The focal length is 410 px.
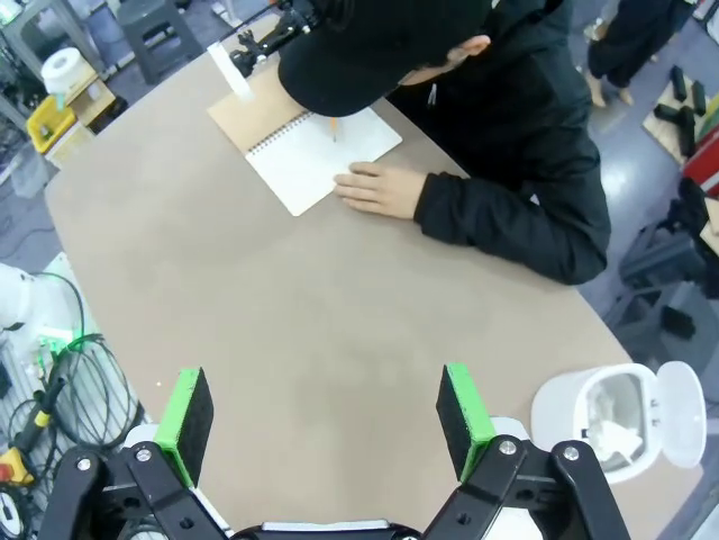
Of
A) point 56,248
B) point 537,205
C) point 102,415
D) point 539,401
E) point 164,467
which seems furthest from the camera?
point 56,248

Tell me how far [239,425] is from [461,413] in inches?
18.55

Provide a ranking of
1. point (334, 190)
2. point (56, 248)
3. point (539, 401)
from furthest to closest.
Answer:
point (56, 248), point (334, 190), point (539, 401)

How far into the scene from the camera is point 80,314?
2.260 ft

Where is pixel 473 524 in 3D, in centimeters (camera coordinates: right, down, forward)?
(2.3, 5.0, 7.0)

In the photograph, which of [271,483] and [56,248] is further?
[56,248]

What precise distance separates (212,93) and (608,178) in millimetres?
1671

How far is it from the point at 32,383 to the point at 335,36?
81.9 centimetres

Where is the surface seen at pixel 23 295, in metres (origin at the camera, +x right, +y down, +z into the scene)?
(-0.595, 0.028, 0.544)

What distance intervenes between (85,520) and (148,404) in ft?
1.750

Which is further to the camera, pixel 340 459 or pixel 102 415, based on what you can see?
pixel 102 415

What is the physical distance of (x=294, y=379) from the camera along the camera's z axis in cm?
52.6

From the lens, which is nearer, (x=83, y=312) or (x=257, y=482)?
(x=257, y=482)

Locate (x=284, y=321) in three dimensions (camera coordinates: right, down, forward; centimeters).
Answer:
(-10.2, 5.7, 54.7)

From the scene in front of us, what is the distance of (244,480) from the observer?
0.491 m

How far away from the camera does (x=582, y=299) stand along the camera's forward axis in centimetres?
54.2

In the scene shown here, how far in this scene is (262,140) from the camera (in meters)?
0.620

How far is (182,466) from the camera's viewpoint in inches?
3.85

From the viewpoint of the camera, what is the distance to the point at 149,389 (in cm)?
52.6

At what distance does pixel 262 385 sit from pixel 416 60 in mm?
436

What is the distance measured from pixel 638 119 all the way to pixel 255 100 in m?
1.985

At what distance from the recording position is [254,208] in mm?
592

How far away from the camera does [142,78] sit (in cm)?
177.0
